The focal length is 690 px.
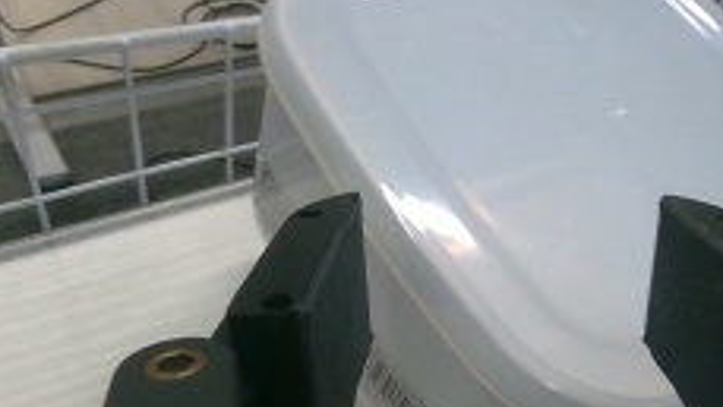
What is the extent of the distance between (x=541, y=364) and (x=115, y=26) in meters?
1.901

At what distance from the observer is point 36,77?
1.787 m

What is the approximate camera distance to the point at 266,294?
3.63 inches

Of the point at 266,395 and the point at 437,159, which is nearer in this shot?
the point at 266,395

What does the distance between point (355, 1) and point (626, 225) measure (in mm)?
123

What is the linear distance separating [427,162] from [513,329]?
0.059m

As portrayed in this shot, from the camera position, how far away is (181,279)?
44.5 centimetres

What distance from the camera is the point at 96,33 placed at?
1.848 metres

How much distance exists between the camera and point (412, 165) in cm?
20.4

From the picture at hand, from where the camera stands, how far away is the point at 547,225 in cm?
20.1

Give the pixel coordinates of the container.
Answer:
(554, 156)

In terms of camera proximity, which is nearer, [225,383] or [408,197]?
[225,383]

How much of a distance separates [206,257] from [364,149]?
0.279 meters

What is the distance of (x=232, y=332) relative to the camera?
0.290ft

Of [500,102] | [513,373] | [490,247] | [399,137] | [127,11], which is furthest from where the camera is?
[127,11]

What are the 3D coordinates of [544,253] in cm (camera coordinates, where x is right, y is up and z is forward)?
(5.3, -1.5, 19.4)

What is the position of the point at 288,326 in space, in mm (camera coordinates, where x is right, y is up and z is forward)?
(-9, -15, 86)

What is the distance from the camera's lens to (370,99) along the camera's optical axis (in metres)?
0.220
